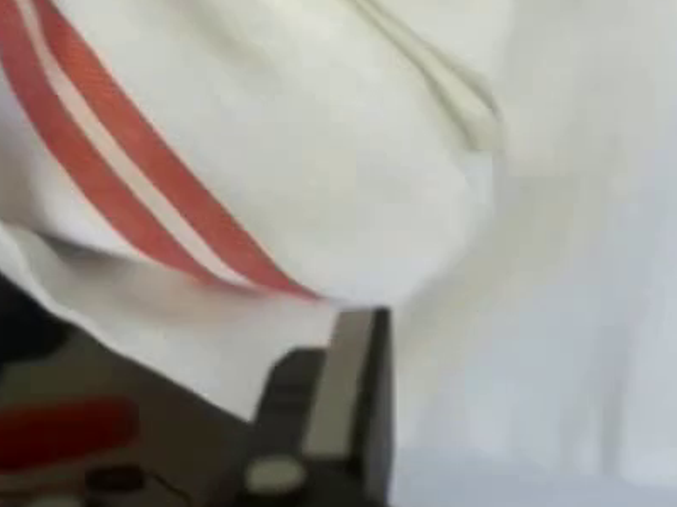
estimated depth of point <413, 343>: 13.2 in
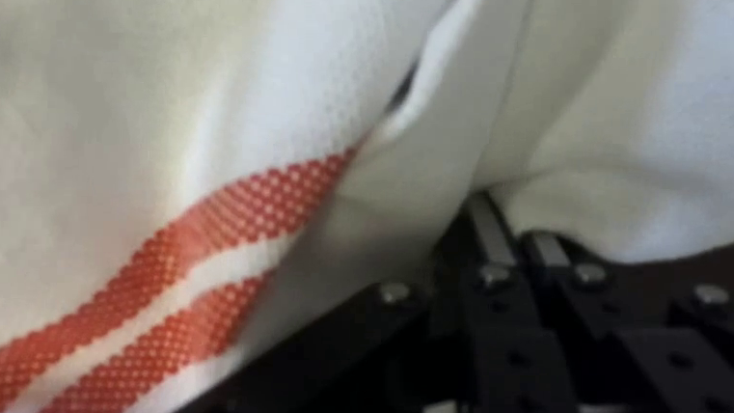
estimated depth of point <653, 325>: 4.5 in
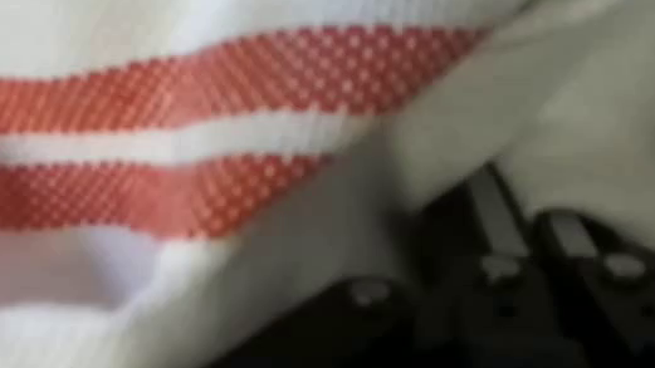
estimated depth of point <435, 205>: 6.2 in
